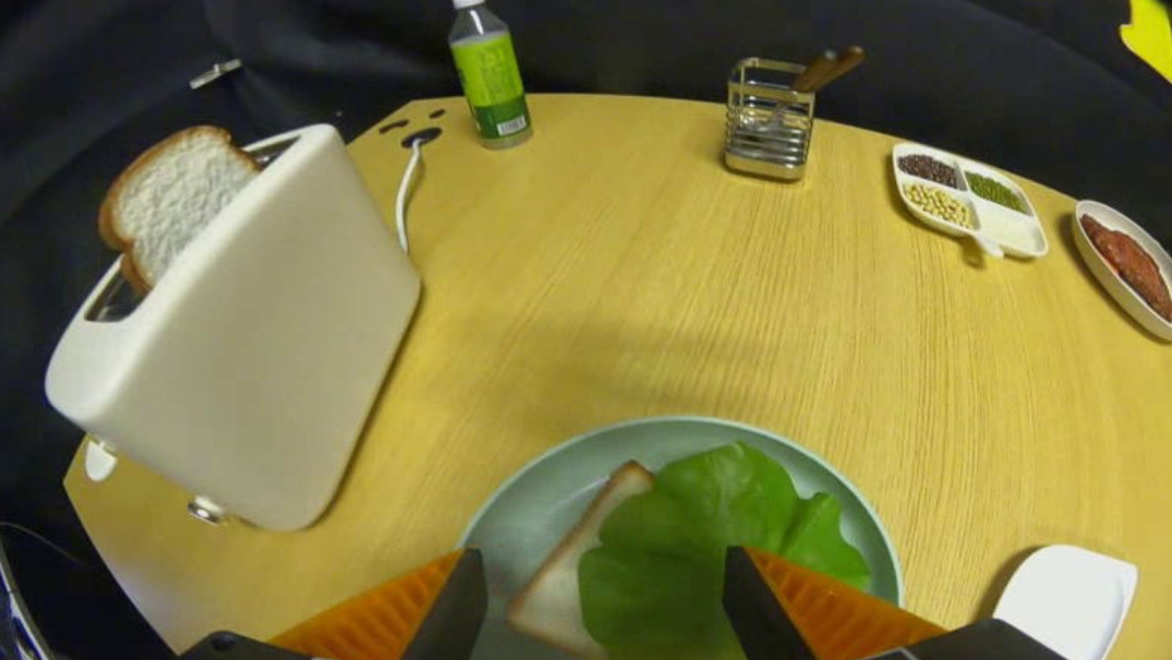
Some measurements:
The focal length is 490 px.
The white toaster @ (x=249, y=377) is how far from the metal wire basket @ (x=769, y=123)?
43.9cm
